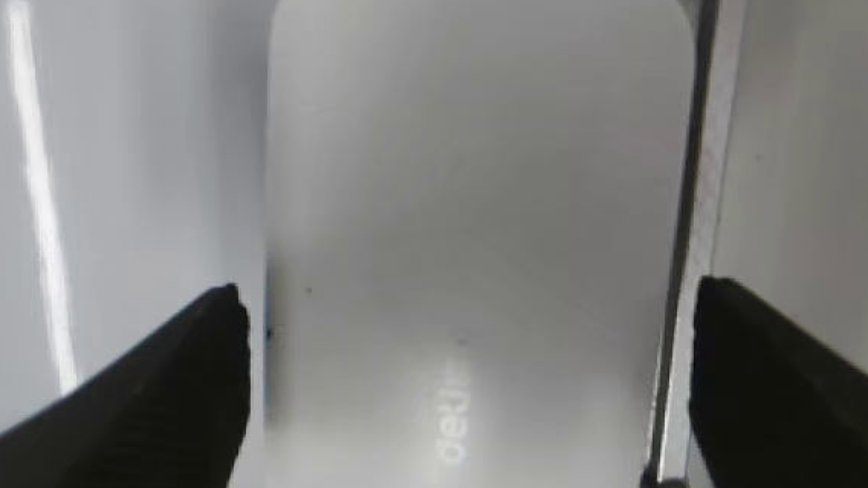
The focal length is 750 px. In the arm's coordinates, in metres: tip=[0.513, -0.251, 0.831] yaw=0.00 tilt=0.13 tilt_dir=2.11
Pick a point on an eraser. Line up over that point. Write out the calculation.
Eraser: pixel (471, 187)
Going straight down, the gripper lands at: (466, 331)
Offset right in the picture ≈ 0.001 m
Offset up in the picture ≈ 0.024 m
Picture right, in the arm's axes = (cos(yaw), sin(yaw)) = (cos(0.00), sin(0.00)) = (1.000, 0.000)
Picture up, in the arm's axes = (-sin(yaw), cos(yaw)) = (0.000, 1.000)
Move = offset right · picture right + offset up · picture up = 0.001 · (1.000, 0.000) + 0.024 · (0.000, 1.000) = (0.001, 0.024) m
Goal = tip + move = (0.513, -0.251) + (0.001, 0.024) = (0.514, -0.227) m
Length of the move = √(0.001² + 0.024²) = 0.024 m
Lined up before the move (within 0.02 m)? 0.024 ≥ 0.02, so no
